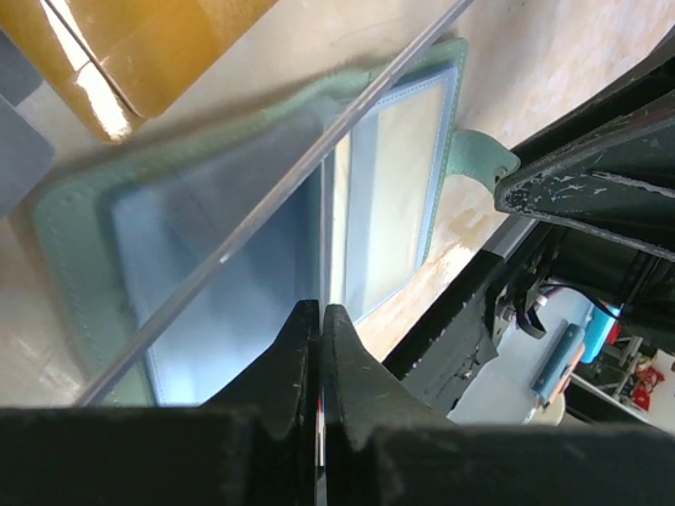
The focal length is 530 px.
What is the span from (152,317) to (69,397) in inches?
1.12

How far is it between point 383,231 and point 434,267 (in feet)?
0.276

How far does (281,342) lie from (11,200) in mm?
58

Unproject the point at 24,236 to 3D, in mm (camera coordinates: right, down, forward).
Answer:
(-63, -3, 102)

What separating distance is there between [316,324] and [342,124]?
0.064 meters

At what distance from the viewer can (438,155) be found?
21.2 centimetres

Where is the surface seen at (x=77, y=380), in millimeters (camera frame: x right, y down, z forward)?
(-65, 32, 127)

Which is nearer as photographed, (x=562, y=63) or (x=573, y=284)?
(x=562, y=63)

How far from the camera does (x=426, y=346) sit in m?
0.324

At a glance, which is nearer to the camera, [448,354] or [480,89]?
[480,89]

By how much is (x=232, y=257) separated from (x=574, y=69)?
266mm

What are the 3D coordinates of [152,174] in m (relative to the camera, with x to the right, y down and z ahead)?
(-0.042, -0.018, 0.117)

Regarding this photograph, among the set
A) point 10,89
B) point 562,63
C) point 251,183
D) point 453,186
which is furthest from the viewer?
point 562,63

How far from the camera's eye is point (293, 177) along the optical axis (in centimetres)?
14.8

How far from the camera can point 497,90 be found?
0.802 feet

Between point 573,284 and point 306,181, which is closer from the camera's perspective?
point 306,181

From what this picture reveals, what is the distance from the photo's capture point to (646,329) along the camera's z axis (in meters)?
0.359

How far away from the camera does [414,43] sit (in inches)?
6.91

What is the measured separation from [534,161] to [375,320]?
3.96 inches

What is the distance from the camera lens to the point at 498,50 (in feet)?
0.747

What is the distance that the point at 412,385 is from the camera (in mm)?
328

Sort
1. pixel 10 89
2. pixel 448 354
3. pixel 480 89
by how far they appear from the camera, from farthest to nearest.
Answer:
pixel 448 354, pixel 480 89, pixel 10 89

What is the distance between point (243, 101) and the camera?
130mm
